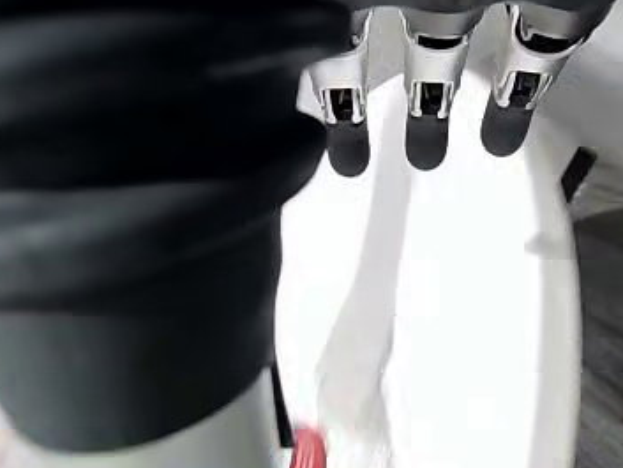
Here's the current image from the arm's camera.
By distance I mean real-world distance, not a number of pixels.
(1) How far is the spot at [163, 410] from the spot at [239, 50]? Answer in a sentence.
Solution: The spot at [239, 50] lies at a distance from the spot at [163, 410] of about 4.0 centimeters.
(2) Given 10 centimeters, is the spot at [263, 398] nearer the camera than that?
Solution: Yes.
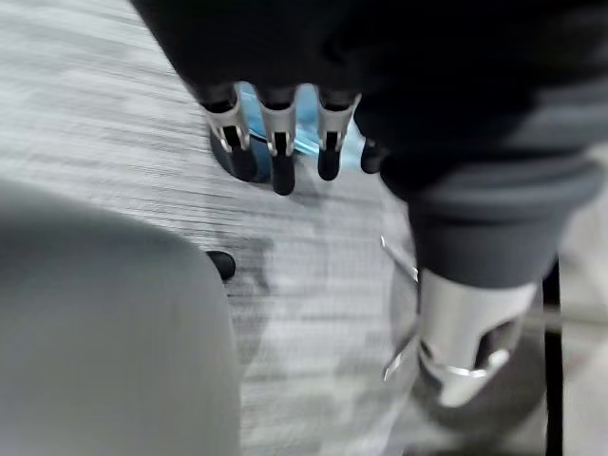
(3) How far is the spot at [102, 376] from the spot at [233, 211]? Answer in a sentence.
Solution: The spot at [233, 211] lies at a distance from the spot at [102, 376] of about 46.0 centimeters.
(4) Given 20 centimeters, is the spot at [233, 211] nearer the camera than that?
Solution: No.
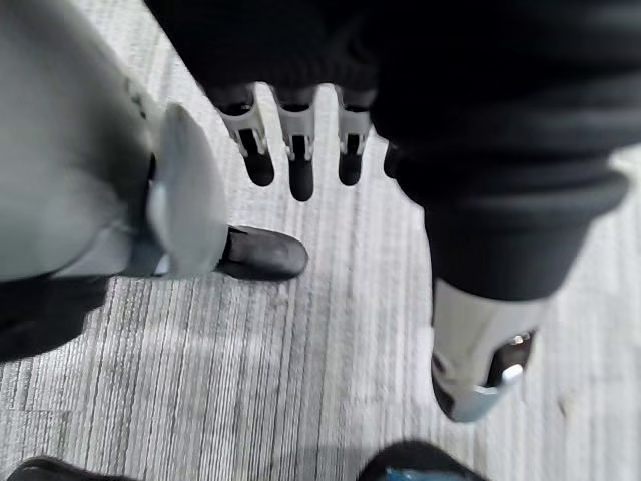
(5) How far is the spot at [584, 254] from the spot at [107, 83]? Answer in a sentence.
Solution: The spot at [107, 83] lies at a distance from the spot at [584, 254] of about 67.4 centimeters.
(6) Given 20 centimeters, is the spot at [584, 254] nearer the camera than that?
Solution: No.
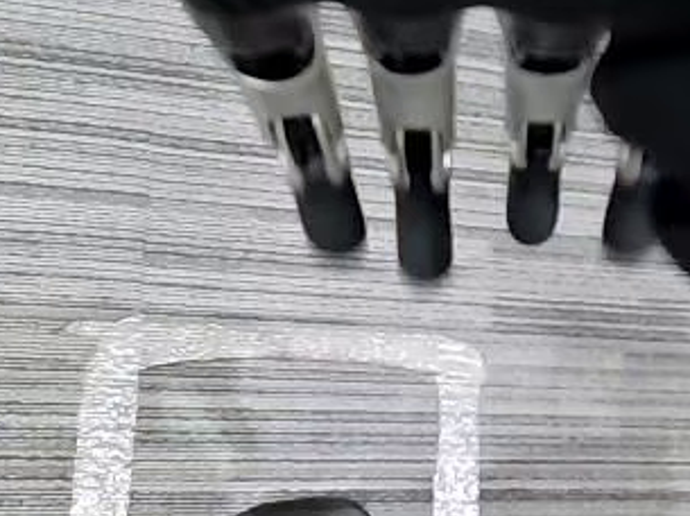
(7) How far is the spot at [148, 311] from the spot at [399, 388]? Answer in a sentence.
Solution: The spot at [399, 388] lies at a distance from the spot at [148, 311] of about 20.7 centimeters.
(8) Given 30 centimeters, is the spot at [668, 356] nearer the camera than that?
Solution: No.
